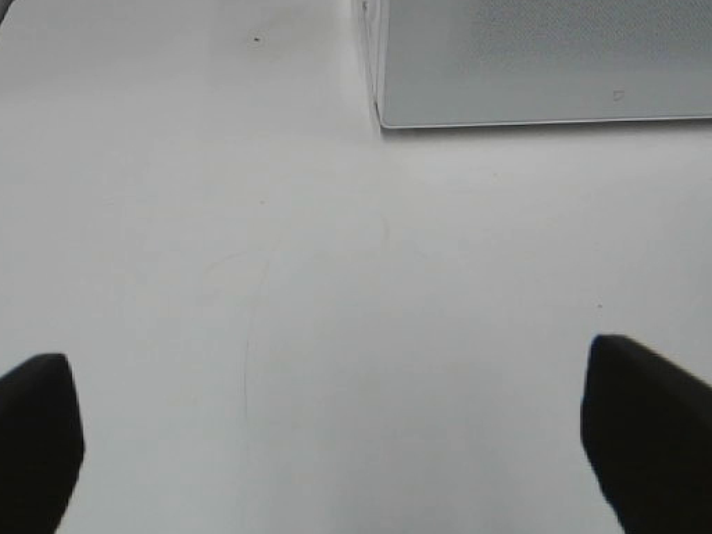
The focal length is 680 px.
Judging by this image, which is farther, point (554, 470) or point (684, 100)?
point (684, 100)

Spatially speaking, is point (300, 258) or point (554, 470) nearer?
point (554, 470)

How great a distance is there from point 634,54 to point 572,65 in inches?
1.67

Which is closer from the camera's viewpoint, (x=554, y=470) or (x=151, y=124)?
(x=554, y=470)

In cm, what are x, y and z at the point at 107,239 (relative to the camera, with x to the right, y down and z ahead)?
(-17.4, -1.9, 47.4)

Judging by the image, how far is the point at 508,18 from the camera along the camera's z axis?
46.2 cm

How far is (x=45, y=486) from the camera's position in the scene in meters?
0.11

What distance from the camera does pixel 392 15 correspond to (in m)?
0.45

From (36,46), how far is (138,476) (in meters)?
0.45

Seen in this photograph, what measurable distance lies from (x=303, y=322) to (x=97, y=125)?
0.26 m

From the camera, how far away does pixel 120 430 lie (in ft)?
1.26

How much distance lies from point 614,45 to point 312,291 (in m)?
0.27

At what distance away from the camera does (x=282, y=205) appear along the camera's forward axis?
1.624 feet

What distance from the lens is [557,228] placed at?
481 millimetres

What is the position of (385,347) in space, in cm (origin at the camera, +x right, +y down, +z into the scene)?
(1.8, 4.9, 42.0)

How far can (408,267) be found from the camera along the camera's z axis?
0.46 metres

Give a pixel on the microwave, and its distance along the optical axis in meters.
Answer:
[586,38], 0.478 meters

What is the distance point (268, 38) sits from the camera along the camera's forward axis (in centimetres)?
63.2
